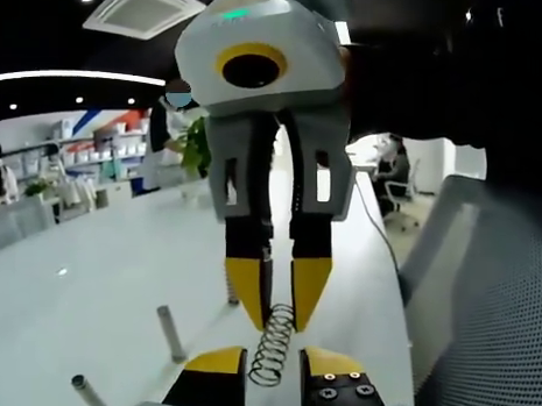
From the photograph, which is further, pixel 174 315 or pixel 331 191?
pixel 174 315

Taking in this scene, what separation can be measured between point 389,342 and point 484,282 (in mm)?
112

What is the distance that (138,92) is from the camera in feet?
13.916

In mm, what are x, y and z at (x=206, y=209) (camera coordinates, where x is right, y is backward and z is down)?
(-215, -811, 21)

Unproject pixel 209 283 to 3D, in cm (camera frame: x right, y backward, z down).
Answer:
(-8.9, -33.0, 11.3)

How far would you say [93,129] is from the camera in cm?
381.9

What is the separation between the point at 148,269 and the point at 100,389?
0.258 metres

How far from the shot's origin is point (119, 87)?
383.4 centimetres

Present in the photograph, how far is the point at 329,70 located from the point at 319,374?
12.6cm

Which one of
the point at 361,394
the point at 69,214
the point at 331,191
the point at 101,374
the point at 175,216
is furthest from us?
the point at 69,214

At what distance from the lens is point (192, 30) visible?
7.6 cm

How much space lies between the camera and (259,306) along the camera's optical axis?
0.127 metres

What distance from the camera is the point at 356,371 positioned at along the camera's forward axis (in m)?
0.075

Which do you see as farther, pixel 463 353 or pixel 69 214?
pixel 69 214

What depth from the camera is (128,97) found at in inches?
163.69

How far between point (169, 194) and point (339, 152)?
119.6 centimetres

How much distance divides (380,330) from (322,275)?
0.158 m

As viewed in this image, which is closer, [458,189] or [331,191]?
[331,191]

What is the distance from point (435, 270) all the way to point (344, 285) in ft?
0.414

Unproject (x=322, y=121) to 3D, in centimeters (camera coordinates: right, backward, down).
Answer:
(2.7, -12.7, -4.5)

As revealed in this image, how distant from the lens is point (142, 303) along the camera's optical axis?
277 mm

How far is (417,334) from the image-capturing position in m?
0.222

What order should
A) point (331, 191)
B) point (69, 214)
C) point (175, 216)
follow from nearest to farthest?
point (331, 191) < point (175, 216) < point (69, 214)
